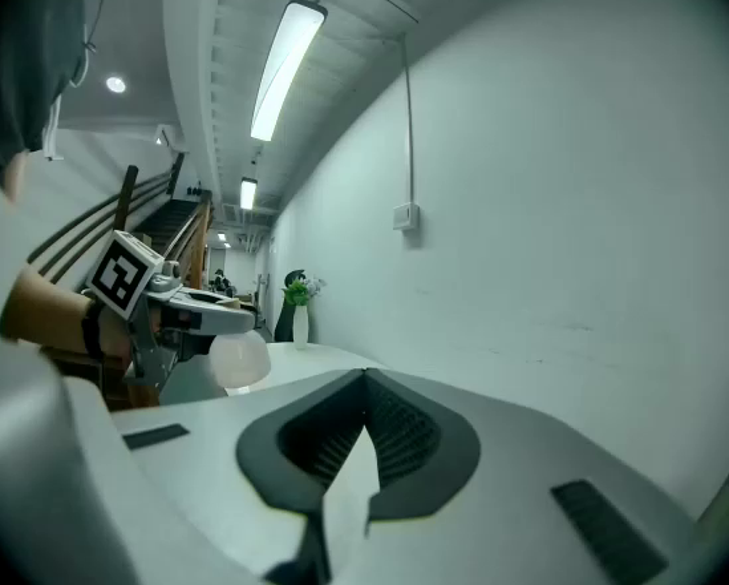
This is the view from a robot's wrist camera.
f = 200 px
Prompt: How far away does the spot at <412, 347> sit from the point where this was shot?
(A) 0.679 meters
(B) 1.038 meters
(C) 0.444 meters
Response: (A)

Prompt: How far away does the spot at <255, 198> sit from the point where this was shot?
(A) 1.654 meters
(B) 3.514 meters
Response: (B)

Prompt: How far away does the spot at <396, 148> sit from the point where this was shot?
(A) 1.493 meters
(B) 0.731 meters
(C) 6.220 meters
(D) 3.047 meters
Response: (B)

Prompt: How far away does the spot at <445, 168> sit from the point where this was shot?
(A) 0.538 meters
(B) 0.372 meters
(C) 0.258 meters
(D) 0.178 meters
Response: (A)

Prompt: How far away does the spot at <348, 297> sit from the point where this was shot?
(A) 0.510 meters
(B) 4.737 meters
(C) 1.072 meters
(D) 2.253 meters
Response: (C)

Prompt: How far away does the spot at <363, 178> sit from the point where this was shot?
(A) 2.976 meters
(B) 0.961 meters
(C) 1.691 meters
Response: (B)

